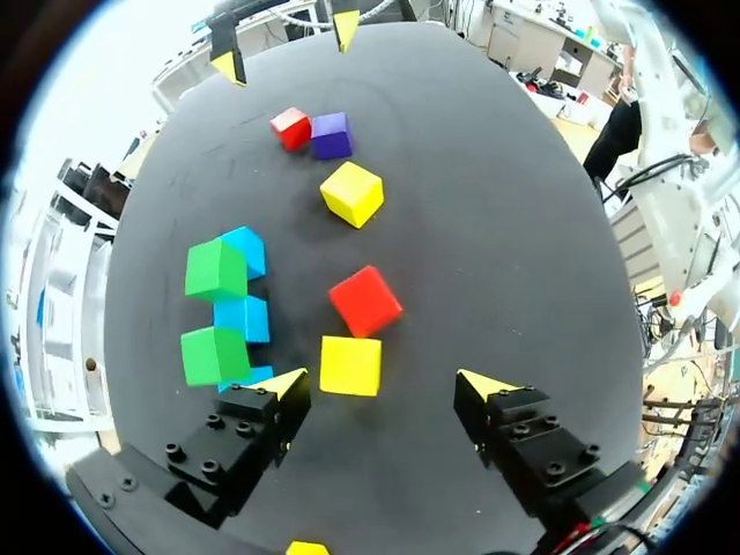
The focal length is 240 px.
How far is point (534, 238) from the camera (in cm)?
16.5
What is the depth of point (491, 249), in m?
0.17
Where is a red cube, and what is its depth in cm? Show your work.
Position in the image: (367, 301)
Edge pixels: (349, 277), (382, 328)
Span in pixels = √((382 - 349)² + (328 - 277)²) = 61 px
Physical span ≈ 3.3 cm
Depth = focal length · physical span / span in pixels = 240 · 3.3 / 61 = 13.0 cm
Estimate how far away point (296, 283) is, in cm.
16.9
